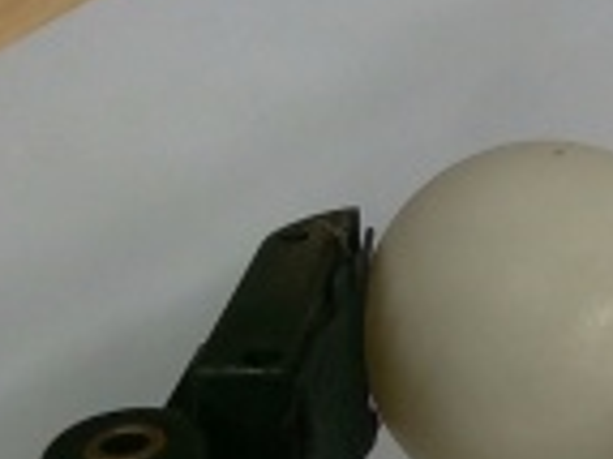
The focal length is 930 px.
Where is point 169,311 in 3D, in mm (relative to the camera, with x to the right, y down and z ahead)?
(-30, 19, 218)

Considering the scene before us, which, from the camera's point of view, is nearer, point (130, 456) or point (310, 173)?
point (130, 456)

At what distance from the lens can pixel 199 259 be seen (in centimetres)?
22.1

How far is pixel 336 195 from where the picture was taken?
0.729ft

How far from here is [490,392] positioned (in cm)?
8.6

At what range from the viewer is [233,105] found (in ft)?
0.769

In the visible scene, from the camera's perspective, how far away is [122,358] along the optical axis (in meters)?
0.215

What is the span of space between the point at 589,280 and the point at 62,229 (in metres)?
0.168

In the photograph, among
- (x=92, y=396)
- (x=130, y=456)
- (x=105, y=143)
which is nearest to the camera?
(x=130, y=456)

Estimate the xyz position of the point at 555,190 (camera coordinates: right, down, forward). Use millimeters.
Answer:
(23, -4, 85)

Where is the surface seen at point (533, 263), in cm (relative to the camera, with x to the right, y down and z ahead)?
(2.1, 0.3, 8.4)

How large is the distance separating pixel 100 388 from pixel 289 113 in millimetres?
77

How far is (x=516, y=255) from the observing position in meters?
0.085

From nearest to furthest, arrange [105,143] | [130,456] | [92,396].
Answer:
[130,456], [92,396], [105,143]

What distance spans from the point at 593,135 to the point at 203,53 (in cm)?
9.9

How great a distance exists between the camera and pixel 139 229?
22.6 cm

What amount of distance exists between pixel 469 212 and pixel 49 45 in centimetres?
18.2

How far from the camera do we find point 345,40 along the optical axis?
0.777 feet

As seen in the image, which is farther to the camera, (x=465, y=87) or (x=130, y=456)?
(x=465, y=87)

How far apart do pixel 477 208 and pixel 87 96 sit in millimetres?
169

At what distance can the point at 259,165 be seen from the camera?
228 mm

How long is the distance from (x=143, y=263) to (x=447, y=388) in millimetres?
143

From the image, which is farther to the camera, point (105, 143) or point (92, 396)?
point (105, 143)
